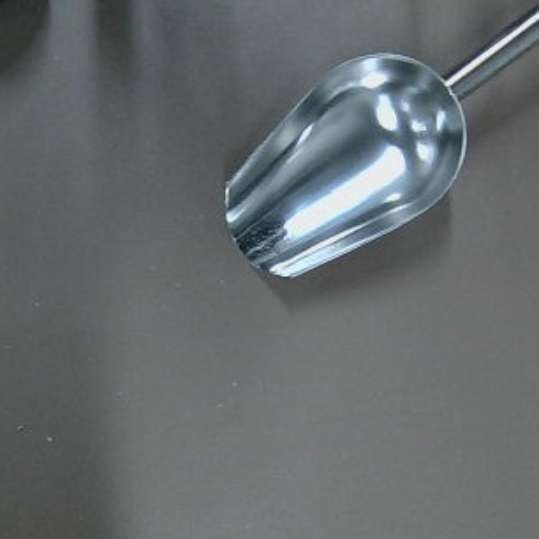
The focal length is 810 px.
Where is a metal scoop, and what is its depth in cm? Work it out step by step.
Position in the image: (365, 154)
Opposite edges: (354, 59), (461, 167)
Apparent size = sqrt((461 - 354)**2 + (167 - 59)**2) = 152 px
True size ~ 8.7 cm
Distance = focal length * true size / apparent size = 810 * 8.7 / 152 = 46.4 cm
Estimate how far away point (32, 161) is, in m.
0.504
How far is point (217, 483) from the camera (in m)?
0.490
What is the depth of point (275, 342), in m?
0.495
